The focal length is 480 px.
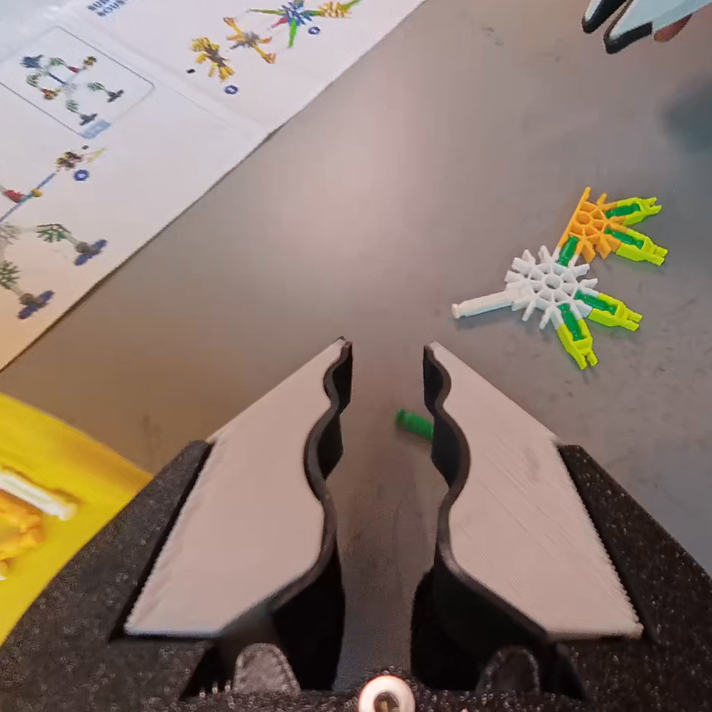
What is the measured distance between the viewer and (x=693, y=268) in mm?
205

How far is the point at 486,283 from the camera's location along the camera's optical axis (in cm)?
20.7

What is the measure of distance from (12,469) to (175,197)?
0.132 m

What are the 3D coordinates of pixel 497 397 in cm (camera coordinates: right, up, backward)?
(3.3, -1.0, -10.8)

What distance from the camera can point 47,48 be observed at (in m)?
0.283

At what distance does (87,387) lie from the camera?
19.5 cm

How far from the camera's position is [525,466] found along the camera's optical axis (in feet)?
0.284

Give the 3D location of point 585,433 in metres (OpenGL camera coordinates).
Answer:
(0.088, -0.030, -0.174)

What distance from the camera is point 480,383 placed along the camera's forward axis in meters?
0.114

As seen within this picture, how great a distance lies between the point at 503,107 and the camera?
0.253m

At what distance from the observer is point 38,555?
0.164m

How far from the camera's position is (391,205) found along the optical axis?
9.00 inches

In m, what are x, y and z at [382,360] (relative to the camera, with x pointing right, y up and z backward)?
(0.012, -0.003, -0.194)
